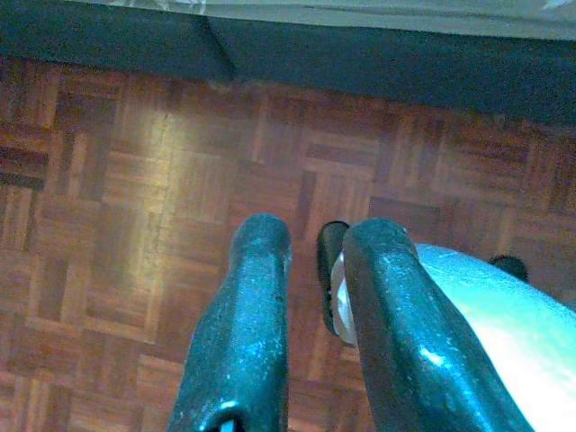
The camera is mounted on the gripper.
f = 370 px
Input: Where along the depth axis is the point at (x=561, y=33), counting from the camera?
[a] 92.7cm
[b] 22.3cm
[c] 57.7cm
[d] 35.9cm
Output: d
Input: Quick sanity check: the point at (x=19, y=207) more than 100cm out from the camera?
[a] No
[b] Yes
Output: a
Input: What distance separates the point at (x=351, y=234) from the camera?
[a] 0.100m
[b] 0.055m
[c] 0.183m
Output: a
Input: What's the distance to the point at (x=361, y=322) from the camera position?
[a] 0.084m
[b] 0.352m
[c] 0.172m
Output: a
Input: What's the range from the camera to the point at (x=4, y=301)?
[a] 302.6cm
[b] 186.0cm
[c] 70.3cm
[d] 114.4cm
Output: c
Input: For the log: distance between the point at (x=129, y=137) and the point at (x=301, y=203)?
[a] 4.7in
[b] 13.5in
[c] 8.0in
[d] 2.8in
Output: b
